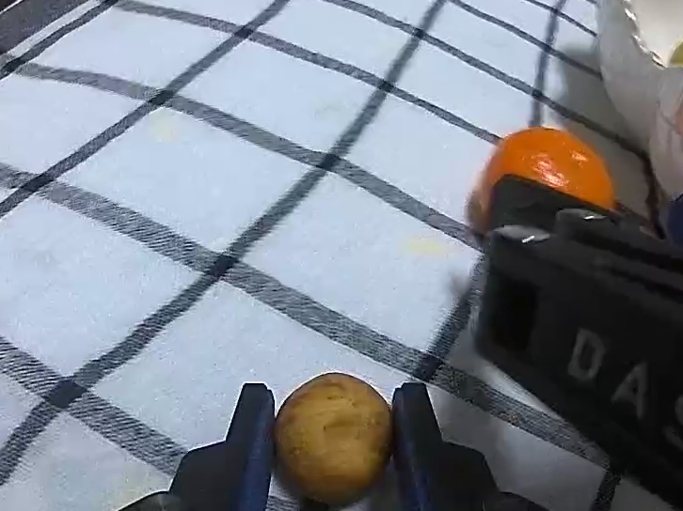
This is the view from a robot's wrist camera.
In reality, the small tan fruit located at 336,418 is 25 mm wide.
